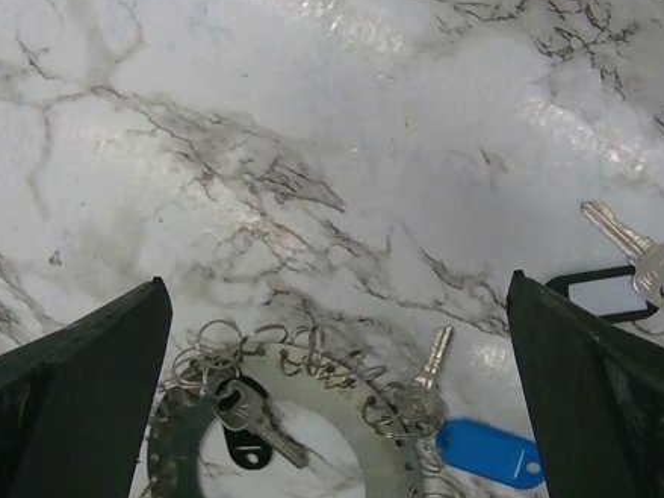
Would pushing the silver key at <661, 262> to the left, as seen from the camera, move it toward the blue tag at <493, 453>? yes
Trimming the picture from its left side, which would disappear sooner: the silver key at <661, 262> or the blue tag at <493, 453>? the blue tag
Viewed upside down, would the blue tag at <493, 453> look higher in the photo than the silver key at <661, 262>? yes
